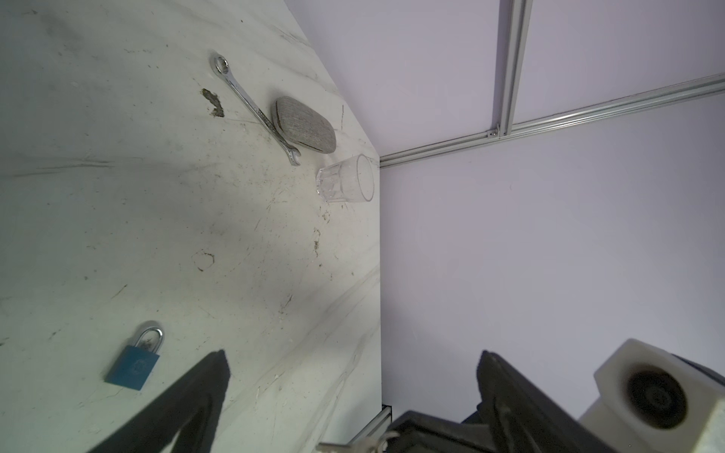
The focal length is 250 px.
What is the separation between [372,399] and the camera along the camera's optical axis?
613mm

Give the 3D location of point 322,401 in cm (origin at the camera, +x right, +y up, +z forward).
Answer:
(-5.6, -27.7, 42.5)

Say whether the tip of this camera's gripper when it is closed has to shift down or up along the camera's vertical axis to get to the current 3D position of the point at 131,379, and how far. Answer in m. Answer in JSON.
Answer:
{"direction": "down", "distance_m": 0.060}

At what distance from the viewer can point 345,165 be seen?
0.454m

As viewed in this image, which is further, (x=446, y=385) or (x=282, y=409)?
(x=446, y=385)

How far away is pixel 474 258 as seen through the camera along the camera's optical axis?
2.382 feet

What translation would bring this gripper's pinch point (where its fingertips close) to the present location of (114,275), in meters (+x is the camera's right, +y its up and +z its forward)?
(-0.186, 0.013, 0.104)

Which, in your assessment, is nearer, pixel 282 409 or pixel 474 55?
pixel 282 409

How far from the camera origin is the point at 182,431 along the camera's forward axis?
0.245 ft

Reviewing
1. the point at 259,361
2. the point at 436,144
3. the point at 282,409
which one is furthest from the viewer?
the point at 436,144

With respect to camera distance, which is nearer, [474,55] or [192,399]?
[192,399]

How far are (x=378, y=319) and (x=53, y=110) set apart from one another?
67.5 cm

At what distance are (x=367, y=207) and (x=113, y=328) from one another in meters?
0.581

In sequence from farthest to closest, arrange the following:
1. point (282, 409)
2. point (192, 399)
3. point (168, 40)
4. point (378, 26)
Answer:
point (378, 26) > point (282, 409) > point (168, 40) > point (192, 399)

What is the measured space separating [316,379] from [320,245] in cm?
20.9

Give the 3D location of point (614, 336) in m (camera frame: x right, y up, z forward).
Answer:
(0.577, -0.236, 0.568)

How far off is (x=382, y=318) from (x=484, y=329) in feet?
0.930

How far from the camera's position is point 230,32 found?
33.1 centimetres

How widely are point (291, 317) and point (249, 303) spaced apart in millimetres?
84

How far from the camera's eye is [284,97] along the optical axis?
1.237 feet

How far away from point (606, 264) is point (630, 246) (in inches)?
2.48

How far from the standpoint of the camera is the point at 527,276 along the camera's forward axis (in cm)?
66.4

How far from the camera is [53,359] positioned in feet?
0.541

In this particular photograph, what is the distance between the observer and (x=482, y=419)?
150mm

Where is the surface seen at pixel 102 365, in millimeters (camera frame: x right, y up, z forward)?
(-185, -98, 186)

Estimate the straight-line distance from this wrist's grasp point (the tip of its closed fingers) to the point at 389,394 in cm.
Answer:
75.6

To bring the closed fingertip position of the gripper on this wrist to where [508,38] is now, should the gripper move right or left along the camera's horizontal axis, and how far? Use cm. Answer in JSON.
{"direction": "right", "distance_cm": 30.7}
